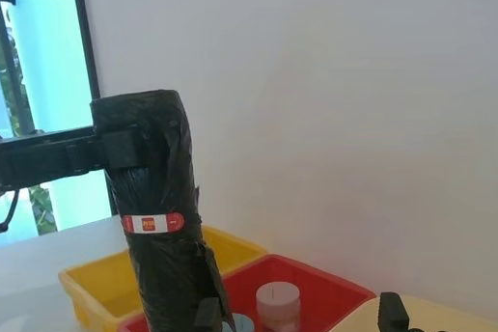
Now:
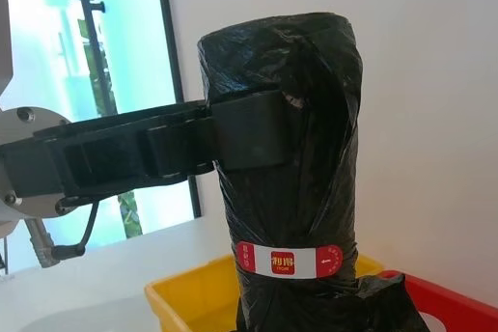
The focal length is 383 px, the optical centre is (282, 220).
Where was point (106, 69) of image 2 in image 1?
[16, 60]
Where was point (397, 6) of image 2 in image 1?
[275, 43]
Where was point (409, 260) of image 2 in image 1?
[291, 247]
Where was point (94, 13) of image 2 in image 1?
[2, 3]
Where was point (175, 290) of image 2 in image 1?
[87, 274]
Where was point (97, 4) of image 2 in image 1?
out of view
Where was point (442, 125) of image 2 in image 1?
[309, 139]
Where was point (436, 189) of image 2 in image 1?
[308, 189]
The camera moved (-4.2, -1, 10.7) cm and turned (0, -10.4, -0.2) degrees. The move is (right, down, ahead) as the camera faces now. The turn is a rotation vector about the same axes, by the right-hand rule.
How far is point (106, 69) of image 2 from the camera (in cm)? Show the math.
In image 1: (16, 60)
Lens distortion: small
Corrected for the turn = (16, 60) rotated by (0, 10.4, 0.2) degrees = (109, 75)
Disparity in y = 75 − 69 = 6 px, too small to triangulate
Depth by eye ≈ 155.5 cm
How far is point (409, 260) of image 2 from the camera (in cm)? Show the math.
In image 1: (291, 247)
Lens distortion: small
Corrected for the turn = (291, 247) rotated by (0, 10.4, 0.2) degrees = (362, 248)
Disparity in x = 362 − 409 = -47 px
Pixels from centre = 362 − 282 = 80 px
Depth = (focal length × move right − pixels from centre × move ahead) ÷ disparity = (383 × (-4.2) − 80 × 10.7) ÷ (-47) = (-1608.6 − 856) ÷ (-47) = -2464.6 ÷ (-47) = 52.4 cm
